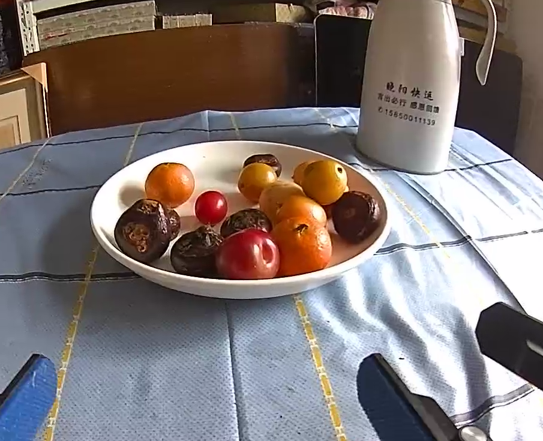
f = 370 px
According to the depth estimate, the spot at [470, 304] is 26.1 centimetres from the camera.
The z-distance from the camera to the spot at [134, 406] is 17.4 centimetres.
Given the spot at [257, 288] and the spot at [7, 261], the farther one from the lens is the spot at [7, 261].
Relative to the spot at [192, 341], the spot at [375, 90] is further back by 23.7 centimetres.
